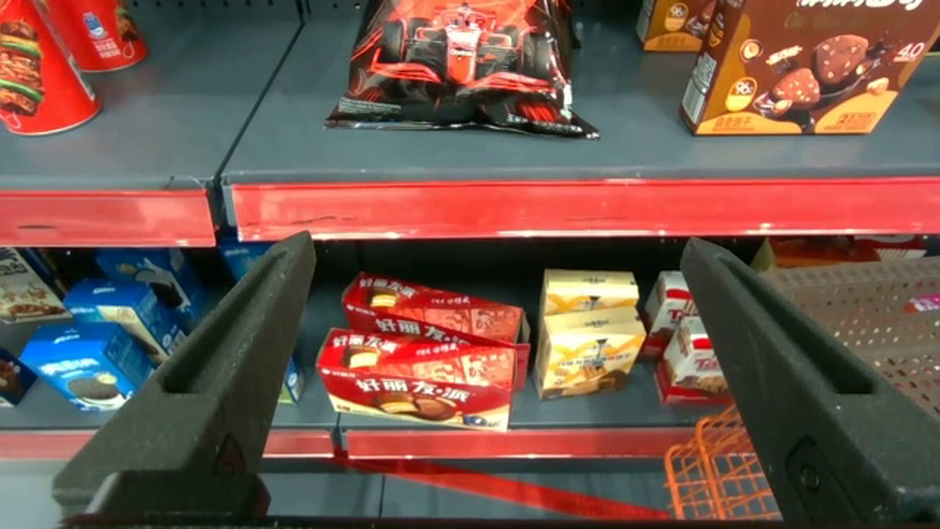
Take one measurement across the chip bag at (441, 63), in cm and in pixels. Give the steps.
Real size ≈ 16.7 cm
Endpoints: (351, 59), (570, 69)
Apparent size = √((570 − 351)² + (69 − 59)²) = 219 px
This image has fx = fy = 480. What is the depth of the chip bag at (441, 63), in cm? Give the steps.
Depth = focal length × real size / apparent size = 480 × 16.7 / 219 = 36.6 cm
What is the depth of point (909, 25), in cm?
33.4
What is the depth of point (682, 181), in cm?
36.8
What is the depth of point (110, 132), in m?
0.379
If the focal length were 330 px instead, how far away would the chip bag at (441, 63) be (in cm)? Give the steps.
Depth = focal length × real size / apparent size = 330 × 16.7 / 219 = 25.2 cm
